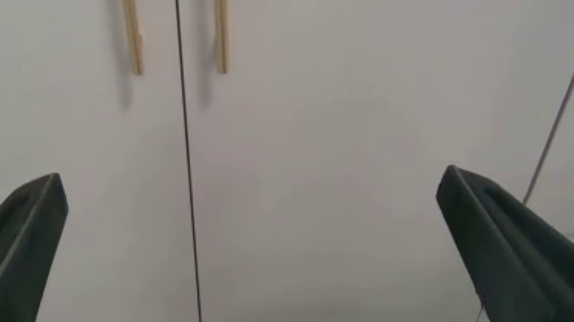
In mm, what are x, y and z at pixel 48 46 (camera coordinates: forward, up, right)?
(475, 112, -232)

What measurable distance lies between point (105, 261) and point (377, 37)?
1.372ft

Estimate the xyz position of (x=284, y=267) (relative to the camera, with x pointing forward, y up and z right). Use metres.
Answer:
(0.665, -0.142, -0.004)

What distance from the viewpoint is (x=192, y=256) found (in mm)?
636

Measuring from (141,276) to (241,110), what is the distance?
0.272 m

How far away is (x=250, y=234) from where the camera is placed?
0.630 meters

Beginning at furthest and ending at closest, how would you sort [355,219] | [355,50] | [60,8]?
[355,219] > [355,50] > [60,8]

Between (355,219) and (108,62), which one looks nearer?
(108,62)

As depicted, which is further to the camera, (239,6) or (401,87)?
(401,87)

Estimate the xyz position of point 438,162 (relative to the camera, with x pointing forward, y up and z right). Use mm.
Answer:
(609, -4, 173)

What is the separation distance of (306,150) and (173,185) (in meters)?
0.158

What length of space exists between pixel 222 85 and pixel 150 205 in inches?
6.84

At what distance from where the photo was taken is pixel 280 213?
618 millimetres

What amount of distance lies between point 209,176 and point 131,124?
107 millimetres

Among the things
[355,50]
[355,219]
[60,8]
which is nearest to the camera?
[60,8]

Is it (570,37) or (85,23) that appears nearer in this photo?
(85,23)

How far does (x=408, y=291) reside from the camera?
0.718 metres

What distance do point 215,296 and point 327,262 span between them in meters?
0.161

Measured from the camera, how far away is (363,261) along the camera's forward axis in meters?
0.677

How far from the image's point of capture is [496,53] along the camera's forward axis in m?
0.550

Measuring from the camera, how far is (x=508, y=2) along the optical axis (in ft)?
1.716

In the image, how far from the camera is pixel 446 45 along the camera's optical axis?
536 mm

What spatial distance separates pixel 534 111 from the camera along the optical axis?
59.2 centimetres
